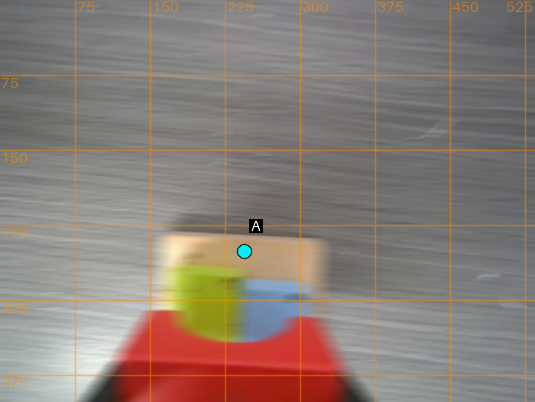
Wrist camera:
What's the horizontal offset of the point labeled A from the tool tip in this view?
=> Right: 0.4 cm
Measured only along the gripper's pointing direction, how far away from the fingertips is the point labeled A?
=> Approx. 5.1 cm
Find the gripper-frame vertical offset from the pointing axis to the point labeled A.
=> Up: 1.0 cm
